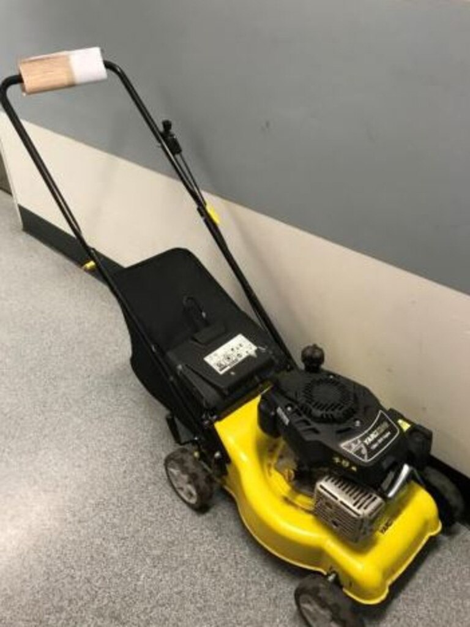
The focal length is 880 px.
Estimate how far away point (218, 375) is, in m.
1.880
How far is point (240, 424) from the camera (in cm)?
186.6
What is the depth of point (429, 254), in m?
1.750
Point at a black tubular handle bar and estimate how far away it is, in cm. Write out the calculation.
Position in the image: (202, 209)
Edge pixels: (109, 60), (292, 362)
Apparent size = √((292 - 109)² + (362 - 60)²) = 353 px
True size ≈ 81.1 cm
Depth = focal length × true size / apparent size = 880 × 81.1 / 353 = 202.2 cm
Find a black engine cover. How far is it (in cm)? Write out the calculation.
Position in the image: (341, 427)
Edge pixels: (263, 394), (426, 461)
Apparent size = √((426 - 263)² + (461 - 394)²) = 176 px
True size ≈ 33.8 cm
Depth = focal length × true size / apparent size = 880 × 33.8 / 176 = 169.0 cm
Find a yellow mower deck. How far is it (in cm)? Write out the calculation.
Position in the image: (306, 531)
Edge pixels: (216, 426), (404, 567)
Apparent size = √((404 - 216)² + (567 - 426)²) = 235 px
True size ≈ 47.1 cm
Depth = focal length × true size / apparent size = 880 × 47.1 / 235 = 176.4 cm
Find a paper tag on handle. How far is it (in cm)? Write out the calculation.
Position in the image: (62, 70)
Edge pixels: (21, 76), (104, 63)
Apparent size = √((104 - 21)² + (76 - 63)²) = 84 px
True size ≈ 18.1 cm
Depth = focal length × true size / apparent size = 880 × 18.1 / 84 = 189.6 cm
